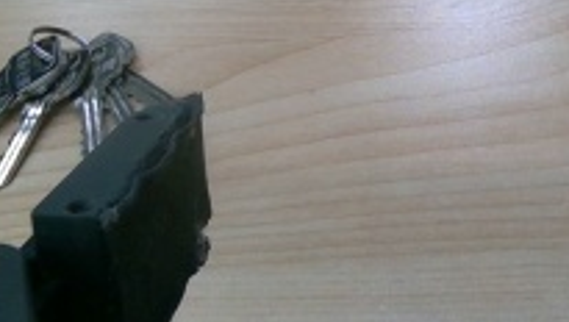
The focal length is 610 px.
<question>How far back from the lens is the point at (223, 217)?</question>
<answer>16.0 centimeters, roughly.</answer>
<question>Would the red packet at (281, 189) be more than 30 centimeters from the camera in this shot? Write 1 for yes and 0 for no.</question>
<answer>I don't see a red packet.</answer>
